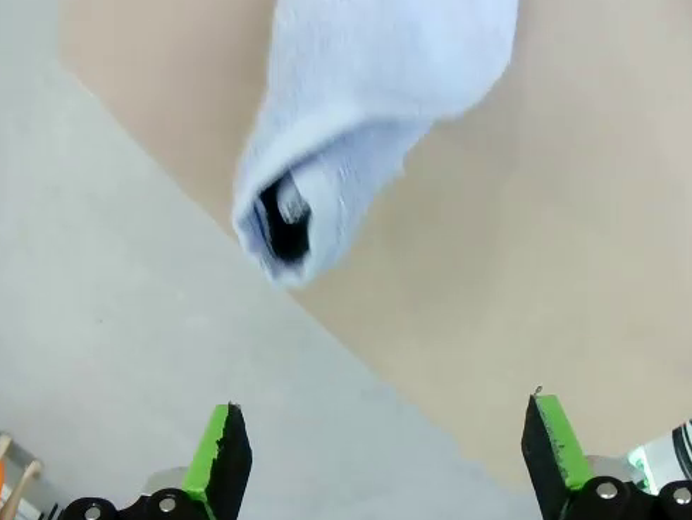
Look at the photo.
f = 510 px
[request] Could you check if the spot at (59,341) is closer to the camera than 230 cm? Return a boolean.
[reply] true
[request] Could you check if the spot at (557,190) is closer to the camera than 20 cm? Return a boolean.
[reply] false
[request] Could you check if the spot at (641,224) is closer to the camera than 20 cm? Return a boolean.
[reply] false
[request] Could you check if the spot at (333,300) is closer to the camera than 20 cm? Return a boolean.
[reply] false
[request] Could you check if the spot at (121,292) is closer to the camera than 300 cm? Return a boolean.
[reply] true
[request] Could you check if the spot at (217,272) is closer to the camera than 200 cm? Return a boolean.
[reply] true
